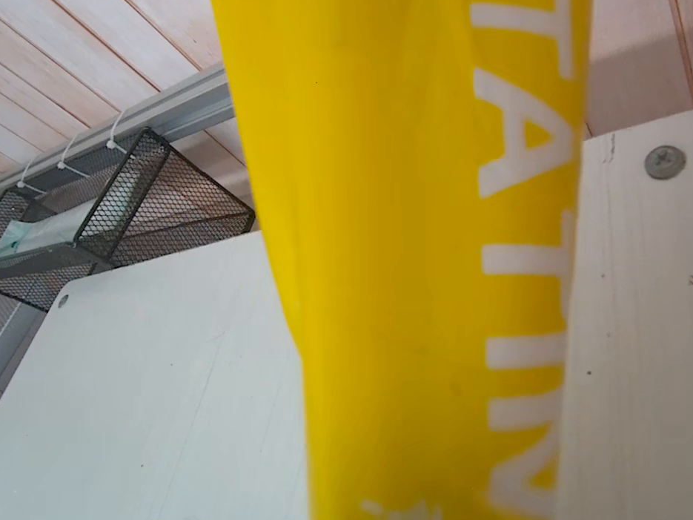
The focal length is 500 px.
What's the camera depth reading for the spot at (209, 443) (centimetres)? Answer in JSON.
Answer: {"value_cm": 24.5}
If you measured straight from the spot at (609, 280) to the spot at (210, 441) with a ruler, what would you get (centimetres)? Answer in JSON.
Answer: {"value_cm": 18.5}
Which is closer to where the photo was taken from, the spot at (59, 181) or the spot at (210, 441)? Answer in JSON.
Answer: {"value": "spot at (210, 441)"}
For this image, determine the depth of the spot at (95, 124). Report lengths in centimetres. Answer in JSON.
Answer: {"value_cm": 57.2}
